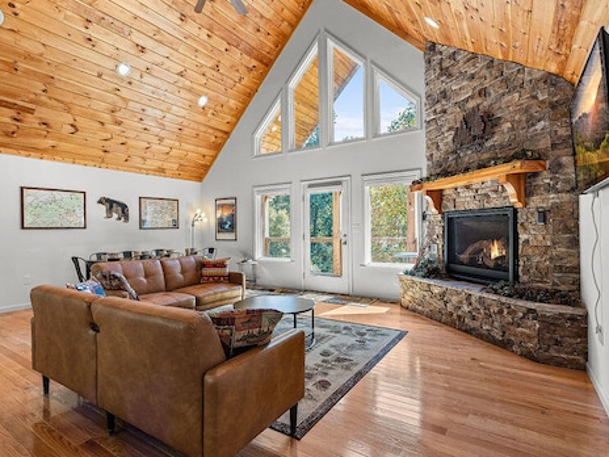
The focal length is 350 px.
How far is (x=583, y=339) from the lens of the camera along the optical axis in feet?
10.3

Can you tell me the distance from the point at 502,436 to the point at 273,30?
6.52 meters

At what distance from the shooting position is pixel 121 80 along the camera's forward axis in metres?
5.01

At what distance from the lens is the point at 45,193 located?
5443 millimetres

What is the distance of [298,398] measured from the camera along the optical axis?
213 centimetres

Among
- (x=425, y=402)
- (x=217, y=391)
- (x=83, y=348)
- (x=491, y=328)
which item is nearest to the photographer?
(x=217, y=391)

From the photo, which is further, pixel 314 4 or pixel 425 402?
pixel 314 4

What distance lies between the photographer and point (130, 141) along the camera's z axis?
6.08 meters

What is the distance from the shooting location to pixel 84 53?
4.40m

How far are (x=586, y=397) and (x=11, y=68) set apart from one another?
6503mm

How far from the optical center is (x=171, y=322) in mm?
1606

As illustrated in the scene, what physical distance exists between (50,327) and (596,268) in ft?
13.1

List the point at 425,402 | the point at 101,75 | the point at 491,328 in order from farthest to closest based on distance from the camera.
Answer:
the point at 101,75
the point at 491,328
the point at 425,402

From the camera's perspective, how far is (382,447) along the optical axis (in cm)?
205

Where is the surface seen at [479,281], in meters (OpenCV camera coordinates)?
(2.04, 0.63, 4.36)

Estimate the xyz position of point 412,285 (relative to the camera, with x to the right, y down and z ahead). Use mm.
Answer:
(1484, 798, 5072)

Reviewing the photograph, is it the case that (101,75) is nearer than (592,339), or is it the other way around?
(592,339)

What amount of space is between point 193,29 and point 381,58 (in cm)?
298

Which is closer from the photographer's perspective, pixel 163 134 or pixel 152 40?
pixel 152 40

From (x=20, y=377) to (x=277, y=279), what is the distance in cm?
470

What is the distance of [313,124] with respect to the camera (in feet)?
22.5

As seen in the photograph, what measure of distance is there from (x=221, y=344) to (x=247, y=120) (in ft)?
20.9

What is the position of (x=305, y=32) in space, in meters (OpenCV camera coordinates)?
(-0.02, -3.64, 6.63)
